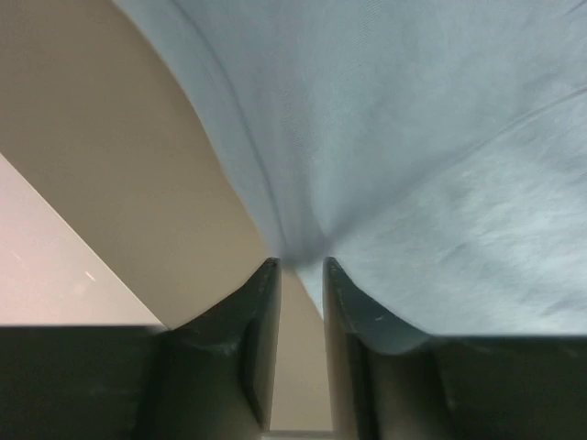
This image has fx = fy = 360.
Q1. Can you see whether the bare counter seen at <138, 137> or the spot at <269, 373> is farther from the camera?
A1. The bare counter seen at <138, 137> sits farther back.

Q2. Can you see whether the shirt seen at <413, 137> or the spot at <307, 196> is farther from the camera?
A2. The spot at <307, 196> sits farther back.

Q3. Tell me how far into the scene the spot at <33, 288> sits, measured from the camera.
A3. The spot at <33, 288> sits about 29.1 centimeters away.

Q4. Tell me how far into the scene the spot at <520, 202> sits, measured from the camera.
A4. 17.0 centimeters from the camera.

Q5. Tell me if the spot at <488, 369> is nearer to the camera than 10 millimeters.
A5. No

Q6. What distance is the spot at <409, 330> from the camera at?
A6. I'd estimate 7.6 centimeters.

